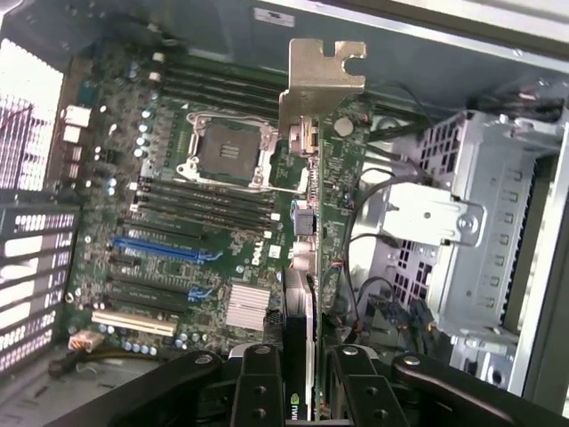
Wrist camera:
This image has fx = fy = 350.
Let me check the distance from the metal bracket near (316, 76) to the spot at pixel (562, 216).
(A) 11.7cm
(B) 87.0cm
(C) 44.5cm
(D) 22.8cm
D
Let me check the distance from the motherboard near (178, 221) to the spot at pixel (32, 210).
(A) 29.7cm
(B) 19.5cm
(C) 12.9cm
C
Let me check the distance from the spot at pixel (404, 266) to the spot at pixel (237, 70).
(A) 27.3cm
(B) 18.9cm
A
